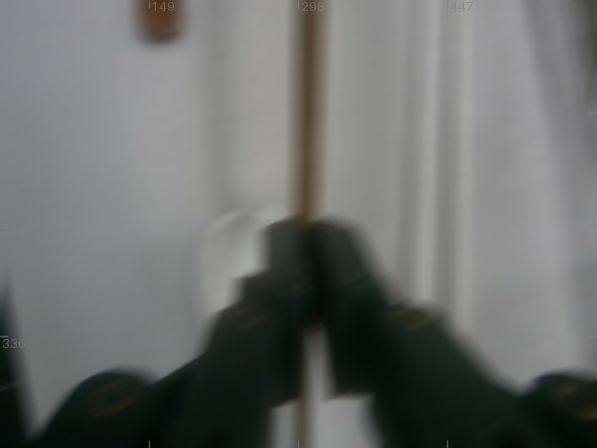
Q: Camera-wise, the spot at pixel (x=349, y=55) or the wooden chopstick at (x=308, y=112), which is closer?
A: wooden chopstick at (x=308, y=112)
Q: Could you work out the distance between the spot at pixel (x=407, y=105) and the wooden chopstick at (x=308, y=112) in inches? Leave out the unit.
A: 4.3
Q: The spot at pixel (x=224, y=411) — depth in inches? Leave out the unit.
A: 1.9
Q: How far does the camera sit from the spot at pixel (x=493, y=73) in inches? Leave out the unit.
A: 7.4
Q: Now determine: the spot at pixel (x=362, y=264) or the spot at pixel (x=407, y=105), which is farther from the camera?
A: spot at pixel (x=407, y=105)
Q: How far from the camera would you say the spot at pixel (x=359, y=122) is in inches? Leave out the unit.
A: 6.9
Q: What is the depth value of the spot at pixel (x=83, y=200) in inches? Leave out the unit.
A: 6.0
